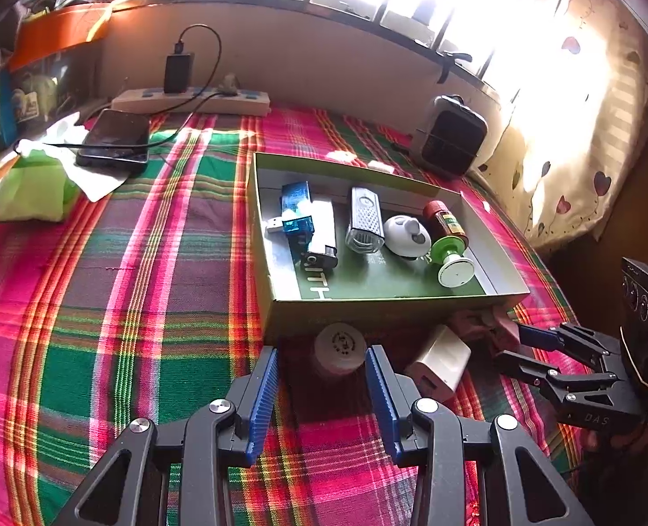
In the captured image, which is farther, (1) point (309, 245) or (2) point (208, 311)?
(1) point (309, 245)

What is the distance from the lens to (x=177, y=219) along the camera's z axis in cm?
18.3

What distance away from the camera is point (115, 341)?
0.367 ft

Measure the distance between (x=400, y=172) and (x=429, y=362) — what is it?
0.291 meters

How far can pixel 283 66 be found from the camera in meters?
0.426

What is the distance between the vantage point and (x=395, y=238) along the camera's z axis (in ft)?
0.736

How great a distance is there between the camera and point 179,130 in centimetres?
27.8

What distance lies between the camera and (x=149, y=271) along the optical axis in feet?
0.483

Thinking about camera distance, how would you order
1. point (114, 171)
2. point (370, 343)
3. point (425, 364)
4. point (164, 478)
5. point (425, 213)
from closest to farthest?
point (164, 478) < point (425, 364) < point (370, 343) < point (114, 171) < point (425, 213)

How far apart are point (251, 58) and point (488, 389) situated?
1.954 feet

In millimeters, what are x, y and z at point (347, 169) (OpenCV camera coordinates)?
(22, -87, 244)

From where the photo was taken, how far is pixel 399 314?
0.158m

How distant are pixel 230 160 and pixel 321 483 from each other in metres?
0.276

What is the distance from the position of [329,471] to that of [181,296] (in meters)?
0.124

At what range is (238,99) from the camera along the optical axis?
1.140ft

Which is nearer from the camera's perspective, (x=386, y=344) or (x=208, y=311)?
(x=208, y=311)

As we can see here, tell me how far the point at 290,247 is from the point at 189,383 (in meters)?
0.115

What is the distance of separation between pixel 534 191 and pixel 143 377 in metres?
0.759

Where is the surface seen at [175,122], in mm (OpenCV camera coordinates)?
(-200, -196, 300)

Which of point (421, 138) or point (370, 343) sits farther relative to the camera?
point (421, 138)

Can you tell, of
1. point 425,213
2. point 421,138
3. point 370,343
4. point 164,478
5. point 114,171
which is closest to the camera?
point 164,478

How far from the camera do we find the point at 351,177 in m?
0.250

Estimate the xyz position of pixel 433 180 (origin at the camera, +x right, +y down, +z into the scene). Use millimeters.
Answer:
(172, -132, 399)
